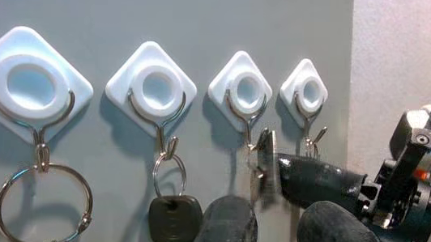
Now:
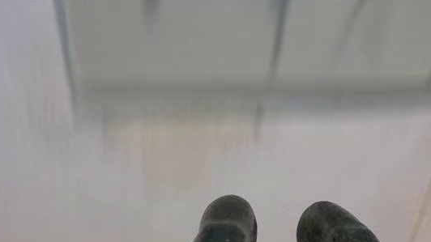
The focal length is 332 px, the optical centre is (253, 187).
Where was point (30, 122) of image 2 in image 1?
out of view
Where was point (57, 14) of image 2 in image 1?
out of view
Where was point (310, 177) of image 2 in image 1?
out of view
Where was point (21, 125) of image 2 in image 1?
out of view
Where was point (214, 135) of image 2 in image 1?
out of view
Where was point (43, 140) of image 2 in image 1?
out of view
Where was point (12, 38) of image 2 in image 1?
out of view
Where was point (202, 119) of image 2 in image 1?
out of view
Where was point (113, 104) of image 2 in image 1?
out of view
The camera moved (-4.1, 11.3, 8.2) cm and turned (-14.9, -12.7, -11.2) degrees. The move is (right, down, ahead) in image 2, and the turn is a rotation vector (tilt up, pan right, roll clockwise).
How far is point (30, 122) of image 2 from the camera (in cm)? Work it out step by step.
Same point in image 1: out of view, so can't triangulate
Estimated depth ≈ 14.6 cm
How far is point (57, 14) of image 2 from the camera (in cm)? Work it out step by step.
Same point in image 1: out of view, so can't triangulate
Estimated depth ≈ 13.0 cm
